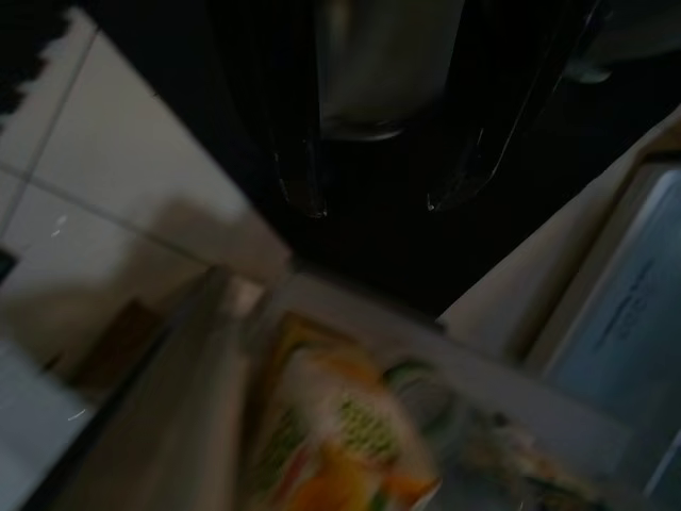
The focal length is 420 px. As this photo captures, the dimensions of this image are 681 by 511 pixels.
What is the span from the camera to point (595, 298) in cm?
64.0

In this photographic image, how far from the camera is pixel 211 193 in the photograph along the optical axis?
1.959 ft

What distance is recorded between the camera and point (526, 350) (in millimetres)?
729

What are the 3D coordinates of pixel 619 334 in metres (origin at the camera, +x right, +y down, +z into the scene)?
(0.394, 0.101, 0.584)

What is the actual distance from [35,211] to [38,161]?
0.068 metres

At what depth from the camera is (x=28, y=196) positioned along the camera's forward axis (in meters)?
0.557

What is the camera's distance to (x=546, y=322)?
0.726m

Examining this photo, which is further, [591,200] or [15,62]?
[591,200]

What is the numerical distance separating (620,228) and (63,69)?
83.5cm

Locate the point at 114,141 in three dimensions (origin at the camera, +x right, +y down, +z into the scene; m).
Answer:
(-0.310, -0.166, 0.563)

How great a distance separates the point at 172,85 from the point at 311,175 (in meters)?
0.572

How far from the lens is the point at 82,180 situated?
566 millimetres

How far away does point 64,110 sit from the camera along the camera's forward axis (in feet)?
1.786

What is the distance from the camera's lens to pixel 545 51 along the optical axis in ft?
0.203

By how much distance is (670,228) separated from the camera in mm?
606

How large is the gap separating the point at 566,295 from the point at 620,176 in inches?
8.93

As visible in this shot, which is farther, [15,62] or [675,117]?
[675,117]

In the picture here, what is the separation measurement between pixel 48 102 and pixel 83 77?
5.7 centimetres

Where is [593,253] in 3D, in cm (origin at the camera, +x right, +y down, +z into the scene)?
(41.2, -1.5, 67.8)

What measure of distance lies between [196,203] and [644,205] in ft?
2.215
